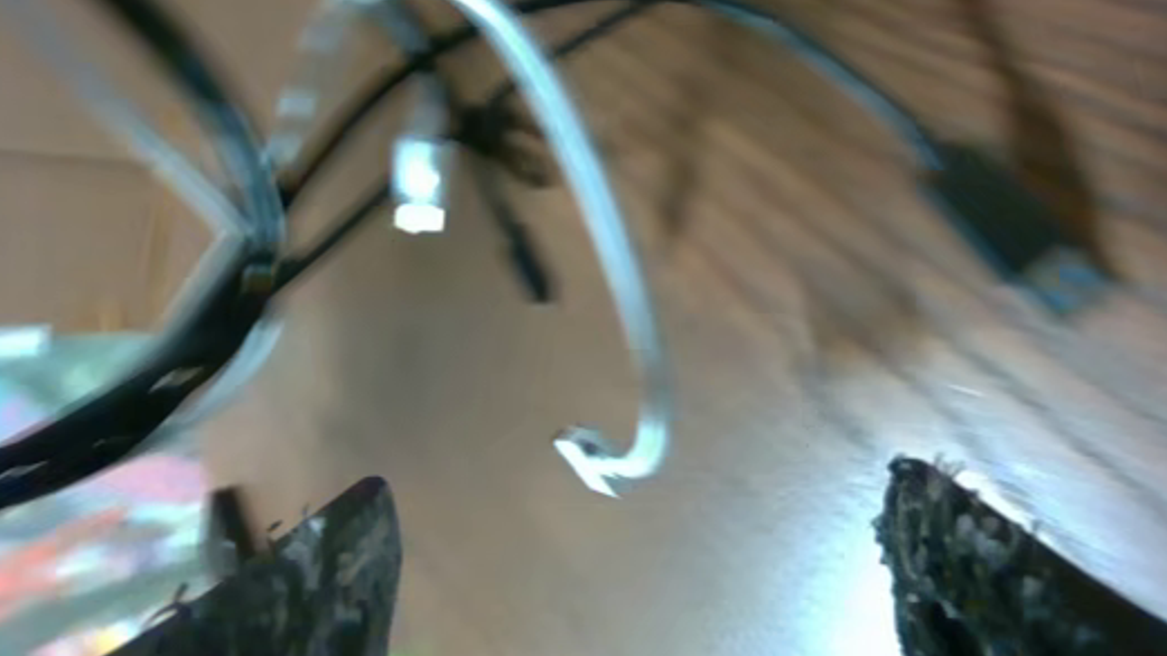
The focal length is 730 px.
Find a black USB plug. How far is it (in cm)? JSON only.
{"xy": [995, 211], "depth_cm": 15.0}
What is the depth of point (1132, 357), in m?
0.132
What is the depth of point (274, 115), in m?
0.509
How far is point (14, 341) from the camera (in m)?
0.774
